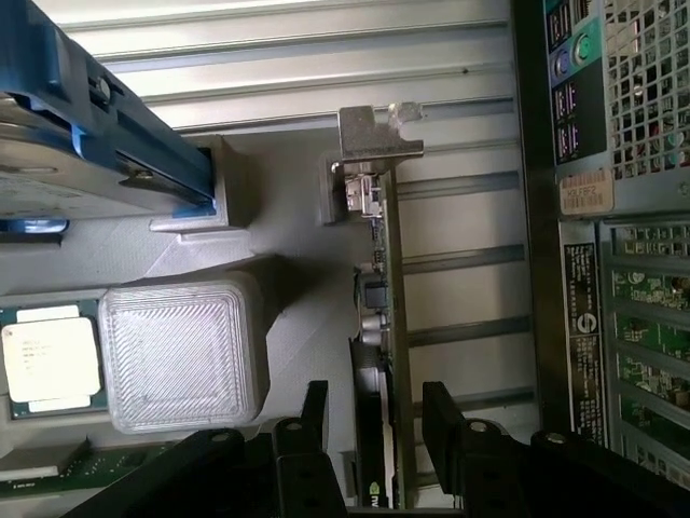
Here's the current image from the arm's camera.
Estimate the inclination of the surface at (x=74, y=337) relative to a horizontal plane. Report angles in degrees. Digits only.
2
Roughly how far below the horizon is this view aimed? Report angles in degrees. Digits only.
86
